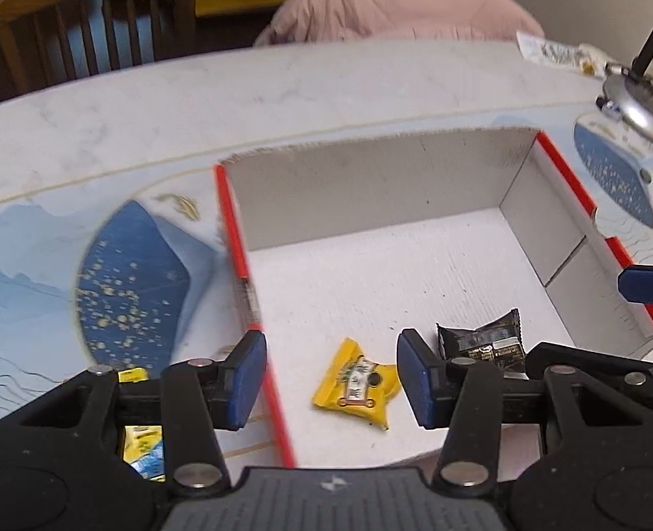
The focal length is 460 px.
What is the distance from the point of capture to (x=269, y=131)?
0.471 meters

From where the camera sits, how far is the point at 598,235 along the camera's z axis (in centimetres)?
31.4

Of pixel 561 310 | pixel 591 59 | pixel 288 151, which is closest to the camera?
pixel 288 151

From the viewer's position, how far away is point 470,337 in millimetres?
332

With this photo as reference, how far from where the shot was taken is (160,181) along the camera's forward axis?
1.373ft

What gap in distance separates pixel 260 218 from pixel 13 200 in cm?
27.3

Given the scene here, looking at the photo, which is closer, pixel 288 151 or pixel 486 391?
pixel 486 391

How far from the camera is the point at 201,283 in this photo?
0.365 m

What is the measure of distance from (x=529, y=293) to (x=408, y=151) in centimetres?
17.5

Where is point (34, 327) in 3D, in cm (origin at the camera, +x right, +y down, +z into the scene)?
(-24.1, 5.6, 32.1)

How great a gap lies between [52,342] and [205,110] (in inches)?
11.81

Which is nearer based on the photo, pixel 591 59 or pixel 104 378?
pixel 104 378

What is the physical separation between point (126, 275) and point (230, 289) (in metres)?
0.091

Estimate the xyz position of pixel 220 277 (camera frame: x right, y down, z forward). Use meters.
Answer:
(-0.087, 0.010, 0.371)

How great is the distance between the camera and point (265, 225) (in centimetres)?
36.1

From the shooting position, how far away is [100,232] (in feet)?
1.242

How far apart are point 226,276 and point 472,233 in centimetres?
23.2

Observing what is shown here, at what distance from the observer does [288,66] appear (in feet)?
1.783

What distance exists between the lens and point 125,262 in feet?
1.203

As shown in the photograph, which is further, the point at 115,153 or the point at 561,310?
the point at 115,153

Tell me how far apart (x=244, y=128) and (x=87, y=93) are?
218 mm

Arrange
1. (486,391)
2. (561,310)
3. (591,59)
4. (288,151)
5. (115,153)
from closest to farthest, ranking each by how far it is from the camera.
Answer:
(486,391)
(288,151)
(561,310)
(115,153)
(591,59)

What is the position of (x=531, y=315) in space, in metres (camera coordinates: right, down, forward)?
(0.182, 0.047, 0.378)
